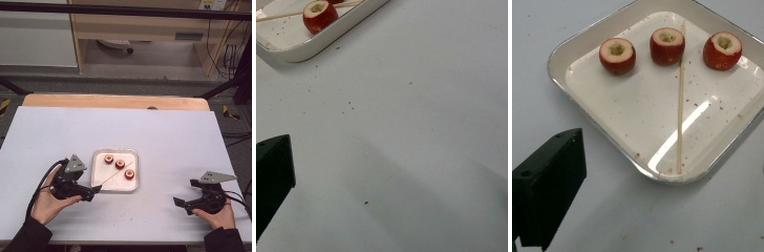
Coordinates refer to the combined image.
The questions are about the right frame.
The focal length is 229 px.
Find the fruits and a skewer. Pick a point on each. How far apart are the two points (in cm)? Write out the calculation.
Fruits: at (666, 45), depth ≈ 17.8 cm
Skewer: at (680, 100), depth ≈ 17.9 cm
Offset across the image ≈ 4.4 cm
Depth offset = 17.9 - 17.8 = 0.1 cm
Straight-line distance = √(offset across the image² + depth offset²) = √(4.4² + 0.1²) = 4.4 cm
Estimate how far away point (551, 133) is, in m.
0.17
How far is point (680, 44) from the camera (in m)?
0.18
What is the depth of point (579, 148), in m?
0.09
